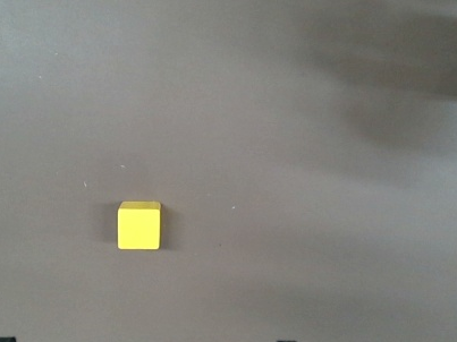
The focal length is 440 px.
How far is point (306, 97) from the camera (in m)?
0.543
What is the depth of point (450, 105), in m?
0.544
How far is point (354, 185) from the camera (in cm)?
56.2
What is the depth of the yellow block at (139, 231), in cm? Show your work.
Real span ≈ 5.6 cm
Edge pixels: (139, 202), (139, 248)
Apparent span = 248 - 202 = 46 px
Depth = focal length × real span / apparent span = 440 × 5.6 / 46 = 53.6 cm
